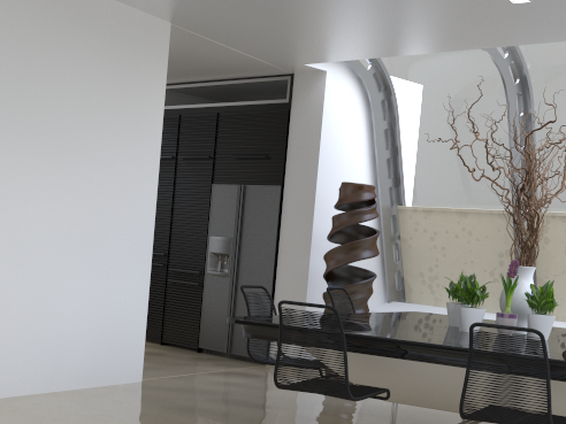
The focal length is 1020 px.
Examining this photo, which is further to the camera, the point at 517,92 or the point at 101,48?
the point at 517,92

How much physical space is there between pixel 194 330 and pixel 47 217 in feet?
13.1

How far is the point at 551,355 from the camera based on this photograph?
199 inches

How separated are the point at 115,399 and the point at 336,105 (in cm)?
407

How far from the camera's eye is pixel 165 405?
7115 mm

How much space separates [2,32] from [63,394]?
8.30 feet

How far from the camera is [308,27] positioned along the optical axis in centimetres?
805

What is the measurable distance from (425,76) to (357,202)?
5.00 ft

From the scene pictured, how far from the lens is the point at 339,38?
8.38 m

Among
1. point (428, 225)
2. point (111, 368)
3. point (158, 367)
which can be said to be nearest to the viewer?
point (111, 368)

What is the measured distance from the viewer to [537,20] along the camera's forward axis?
287 inches

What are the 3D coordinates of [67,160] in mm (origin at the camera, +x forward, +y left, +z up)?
(7260, 1537, 367)

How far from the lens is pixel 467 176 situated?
10079 millimetres

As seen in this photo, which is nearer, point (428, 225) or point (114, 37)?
point (114, 37)

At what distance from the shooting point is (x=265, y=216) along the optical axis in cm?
1025

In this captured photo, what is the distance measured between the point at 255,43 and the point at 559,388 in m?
4.60

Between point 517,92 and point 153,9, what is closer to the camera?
point 153,9

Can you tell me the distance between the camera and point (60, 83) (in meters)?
7.16

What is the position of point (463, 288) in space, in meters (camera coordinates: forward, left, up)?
(6.29, -1.10, -0.48)

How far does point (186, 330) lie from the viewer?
1092 centimetres

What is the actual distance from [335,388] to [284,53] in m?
4.70

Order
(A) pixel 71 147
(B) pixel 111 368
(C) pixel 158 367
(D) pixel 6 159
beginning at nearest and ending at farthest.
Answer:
(D) pixel 6 159, (A) pixel 71 147, (B) pixel 111 368, (C) pixel 158 367

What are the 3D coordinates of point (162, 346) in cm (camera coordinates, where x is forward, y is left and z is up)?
(1109, 132, -148)
